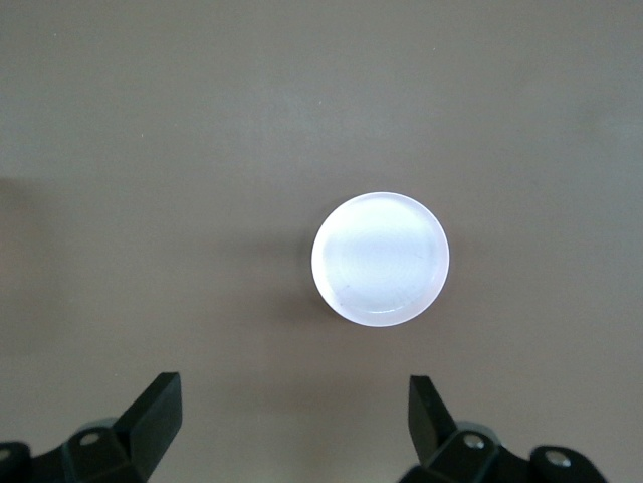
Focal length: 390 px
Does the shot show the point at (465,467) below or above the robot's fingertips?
In the shot, the point at (465,467) is below the robot's fingertips.
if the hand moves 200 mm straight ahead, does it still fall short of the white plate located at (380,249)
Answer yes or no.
yes
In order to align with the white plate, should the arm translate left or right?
That's right.
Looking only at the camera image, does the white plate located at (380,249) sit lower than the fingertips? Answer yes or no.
No.
